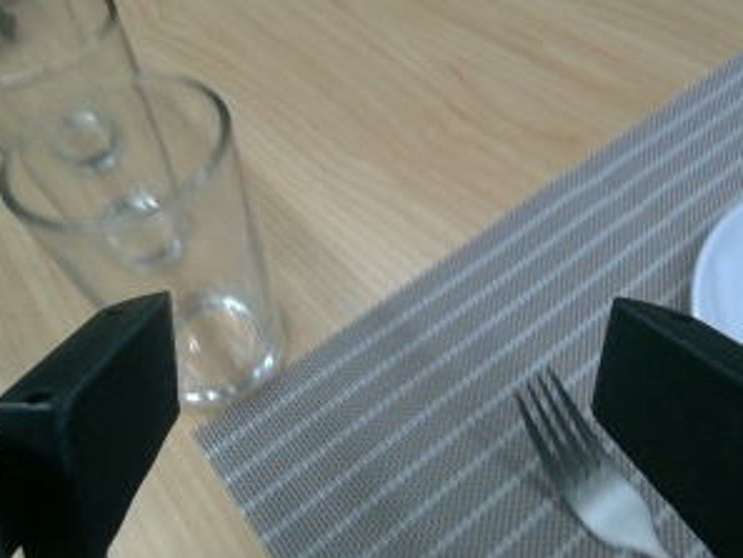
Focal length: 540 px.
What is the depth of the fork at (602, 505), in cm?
18.9
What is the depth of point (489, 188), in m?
0.274
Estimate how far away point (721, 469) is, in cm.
7.1
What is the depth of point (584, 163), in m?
0.278
